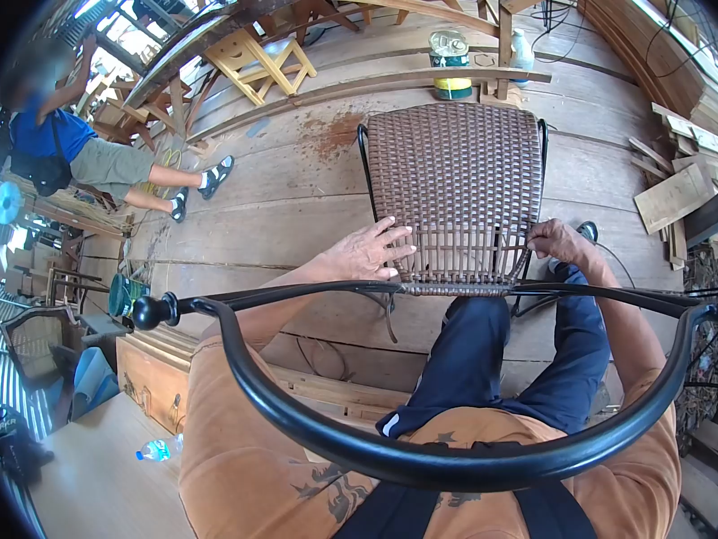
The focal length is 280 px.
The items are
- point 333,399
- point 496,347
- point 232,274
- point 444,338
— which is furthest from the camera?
point 232,274

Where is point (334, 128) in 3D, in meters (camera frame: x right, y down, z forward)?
(-0.123, -0.667, 1.178)

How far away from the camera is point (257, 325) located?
0.327 meters

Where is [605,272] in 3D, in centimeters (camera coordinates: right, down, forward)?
(35.3, 0.1, 27.8)

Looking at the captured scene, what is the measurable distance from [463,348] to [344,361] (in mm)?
636

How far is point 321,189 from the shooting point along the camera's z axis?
3.742ft

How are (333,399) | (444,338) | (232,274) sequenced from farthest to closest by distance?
(232,274) → (333,399) → (444,338)

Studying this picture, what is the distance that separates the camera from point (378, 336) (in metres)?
0.937

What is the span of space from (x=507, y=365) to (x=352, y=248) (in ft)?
2.311

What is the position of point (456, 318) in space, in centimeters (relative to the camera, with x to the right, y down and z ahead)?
(17.4, 8.8, 46.7)

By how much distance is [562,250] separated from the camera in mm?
343

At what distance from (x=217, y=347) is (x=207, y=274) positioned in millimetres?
1194

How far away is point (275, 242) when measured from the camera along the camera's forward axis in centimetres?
115.8

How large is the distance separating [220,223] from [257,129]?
0.587 metres

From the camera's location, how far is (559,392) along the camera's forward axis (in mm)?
408

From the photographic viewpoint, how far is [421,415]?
16.94 inches

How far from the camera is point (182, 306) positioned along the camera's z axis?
188 mm

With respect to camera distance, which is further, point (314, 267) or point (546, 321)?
point (546, 321)

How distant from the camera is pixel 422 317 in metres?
0.895

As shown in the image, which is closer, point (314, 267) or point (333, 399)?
point (314, 267)

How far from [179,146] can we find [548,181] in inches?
96.31

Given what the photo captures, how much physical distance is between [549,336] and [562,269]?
0.245m
